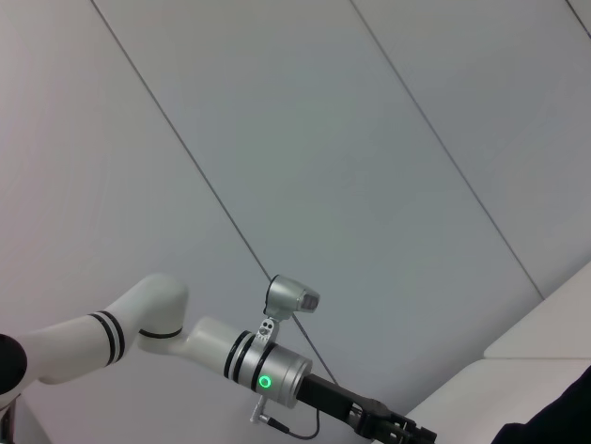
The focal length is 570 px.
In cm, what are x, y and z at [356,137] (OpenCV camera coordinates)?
(10.1, -14.0, 94.2)

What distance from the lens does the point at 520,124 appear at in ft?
3.282

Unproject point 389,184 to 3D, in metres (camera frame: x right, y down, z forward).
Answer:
(0.157, -0.062, 0.946)

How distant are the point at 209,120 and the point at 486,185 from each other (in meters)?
0.479

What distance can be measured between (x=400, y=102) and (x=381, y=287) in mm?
313

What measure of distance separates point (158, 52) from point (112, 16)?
0.279 ft

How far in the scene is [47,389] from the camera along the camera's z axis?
0.797 metres

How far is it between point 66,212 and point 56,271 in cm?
8.7

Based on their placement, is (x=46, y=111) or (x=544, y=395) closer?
(x=544, y=395)

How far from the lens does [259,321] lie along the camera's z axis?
87.6 centimetres

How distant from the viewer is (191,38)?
0.903 metres

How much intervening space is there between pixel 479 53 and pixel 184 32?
502 mm

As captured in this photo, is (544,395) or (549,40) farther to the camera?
(549,40)

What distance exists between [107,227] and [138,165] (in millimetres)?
104

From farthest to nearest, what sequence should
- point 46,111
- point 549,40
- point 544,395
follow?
point 549,40 > point 46,111 > point 544,395

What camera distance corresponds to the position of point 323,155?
92.8cm

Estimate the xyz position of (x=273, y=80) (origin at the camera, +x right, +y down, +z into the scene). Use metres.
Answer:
(-0.035, -0.229, 0.923)

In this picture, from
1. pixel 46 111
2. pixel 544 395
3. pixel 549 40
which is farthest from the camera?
pixel 549 40

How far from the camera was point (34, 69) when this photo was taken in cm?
85.3

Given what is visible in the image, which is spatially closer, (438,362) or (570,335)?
(570,335)

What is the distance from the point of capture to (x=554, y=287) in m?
0.988

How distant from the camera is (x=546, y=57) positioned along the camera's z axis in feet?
3.343

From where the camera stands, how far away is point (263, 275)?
888mm
